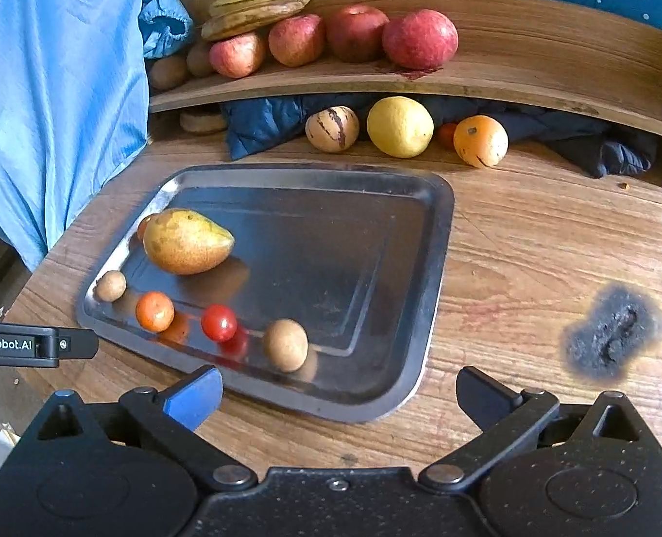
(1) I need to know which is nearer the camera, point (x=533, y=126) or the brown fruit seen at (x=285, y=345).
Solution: The brown fruit seen at (x=285, y=345).
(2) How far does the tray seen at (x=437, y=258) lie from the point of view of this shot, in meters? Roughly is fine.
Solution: Around 0.22 meters.
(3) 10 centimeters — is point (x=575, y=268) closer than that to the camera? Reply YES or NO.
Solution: NO.
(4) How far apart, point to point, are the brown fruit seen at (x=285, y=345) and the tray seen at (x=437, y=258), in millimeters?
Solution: Around 108 millimeters.
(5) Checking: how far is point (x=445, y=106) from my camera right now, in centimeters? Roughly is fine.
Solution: Around 30 centimeters.
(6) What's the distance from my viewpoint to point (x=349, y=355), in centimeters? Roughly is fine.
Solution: Around 21 centimeters.
